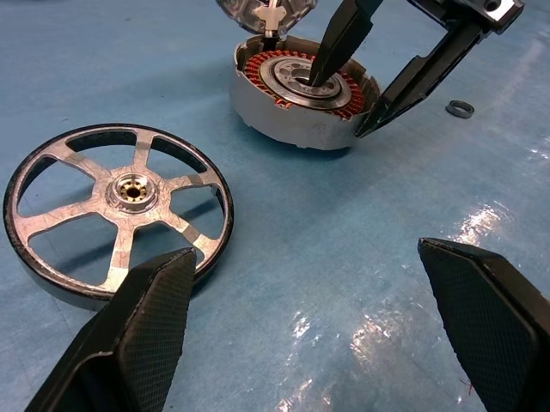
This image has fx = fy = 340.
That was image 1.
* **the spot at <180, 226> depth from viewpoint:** 14cm
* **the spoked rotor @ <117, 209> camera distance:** 13cm
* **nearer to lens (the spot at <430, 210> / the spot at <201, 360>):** the spot at <201, 360>
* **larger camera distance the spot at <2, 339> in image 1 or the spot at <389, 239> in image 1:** the spot at <389, 239> in image 1
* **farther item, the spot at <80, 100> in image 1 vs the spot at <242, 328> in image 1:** the spot at <80, 100> in image 1
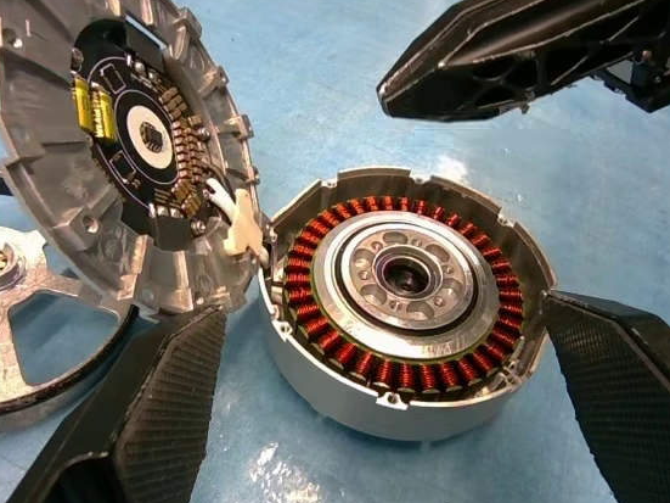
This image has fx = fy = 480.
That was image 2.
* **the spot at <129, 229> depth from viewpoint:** 10cm
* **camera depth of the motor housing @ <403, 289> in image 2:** 15cm
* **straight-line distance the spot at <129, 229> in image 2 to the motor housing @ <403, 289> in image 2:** 8cm
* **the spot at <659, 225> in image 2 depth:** 23cm
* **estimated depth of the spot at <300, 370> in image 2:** 13cm
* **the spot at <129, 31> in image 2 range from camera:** 12cm
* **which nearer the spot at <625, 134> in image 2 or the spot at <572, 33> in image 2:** the spot at <572, 33> in image 2
